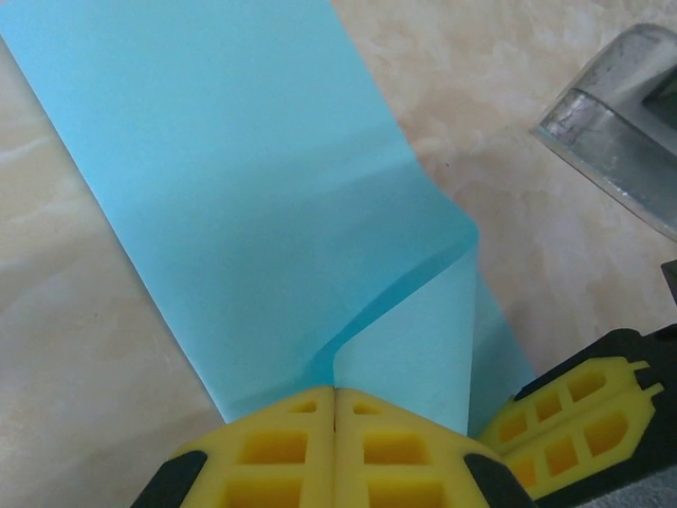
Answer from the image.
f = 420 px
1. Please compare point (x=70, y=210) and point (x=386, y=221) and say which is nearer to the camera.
Point (x=70, y=210)
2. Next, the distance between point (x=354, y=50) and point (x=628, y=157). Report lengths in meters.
0.101 metres
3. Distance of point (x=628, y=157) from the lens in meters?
0.071 metres
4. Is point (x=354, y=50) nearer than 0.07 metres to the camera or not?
No
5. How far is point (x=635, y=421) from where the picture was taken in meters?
0.083 metres
